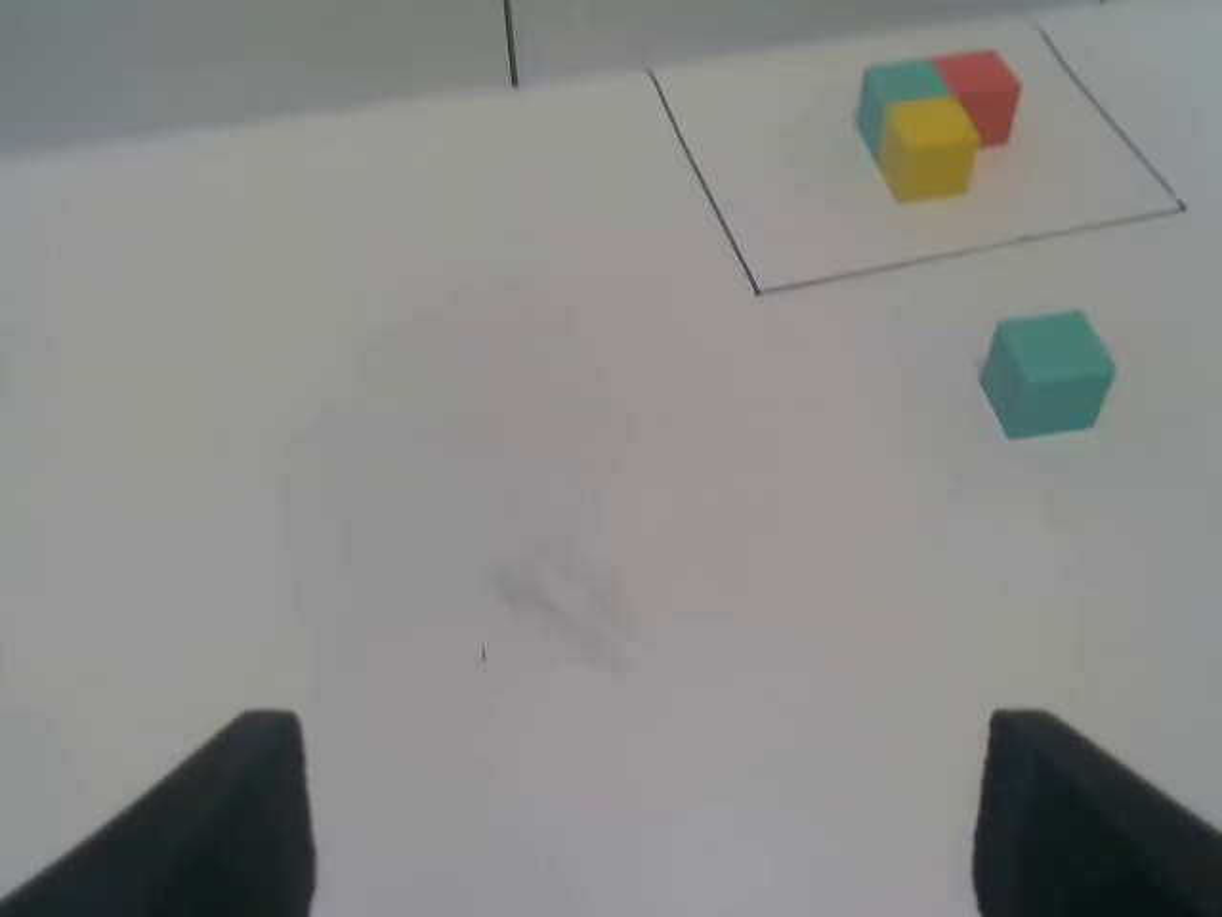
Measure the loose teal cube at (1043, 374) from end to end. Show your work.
True size: about 6.0 cm
Edge pixels: (982, 384), (1114, 363)
Size in pixels = sqrt((1114 - 982)^2 + (384 - 363)^2) = 134 px
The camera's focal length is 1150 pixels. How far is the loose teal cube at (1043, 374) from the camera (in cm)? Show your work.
Depth = focal length * true size / size in pixels = 1150 * 6.0 / 134 = 51.5 cm
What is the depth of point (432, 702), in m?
0.460
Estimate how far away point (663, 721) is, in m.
0.452
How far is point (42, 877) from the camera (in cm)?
8.7
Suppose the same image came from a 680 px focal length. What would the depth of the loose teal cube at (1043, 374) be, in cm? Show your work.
Depth = focal length * true size / size in pixels = 680 * 6.0 / 134 = 30.4 cm
